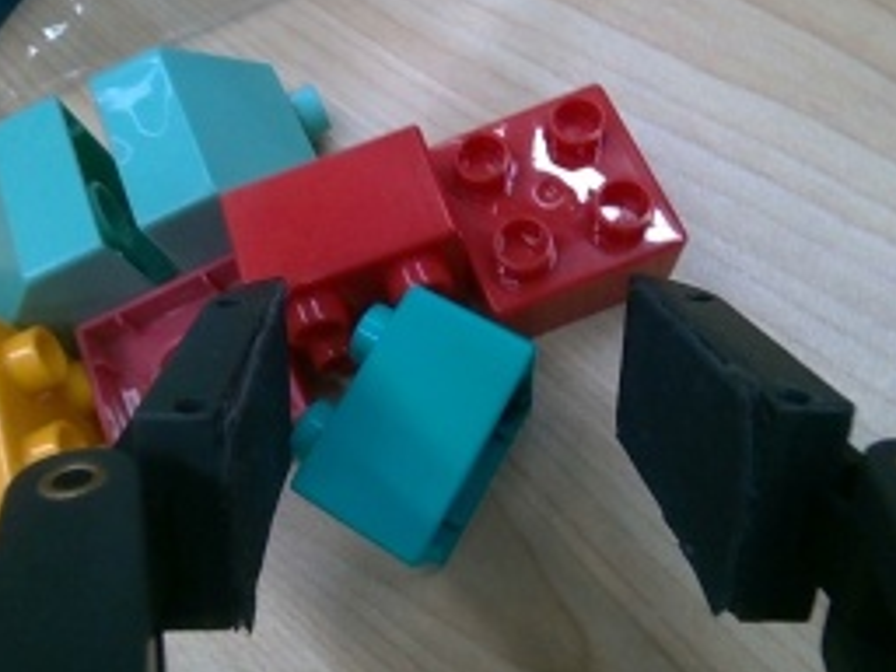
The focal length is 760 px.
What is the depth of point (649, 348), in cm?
8.9
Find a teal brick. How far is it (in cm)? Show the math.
Location: (414, 421)
Edge pixels: (352, 525), (475, 309)
Apparent size = sqrt((475 - 352)^2 + (525 - 309)^2) = 249 px
Real size ≈ 3.2 cm
Depth = focal length * real size / apparent size = 760 * 3.2 / 249 = 9.8 cm
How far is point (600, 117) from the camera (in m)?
0.118
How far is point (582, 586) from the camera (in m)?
0.115
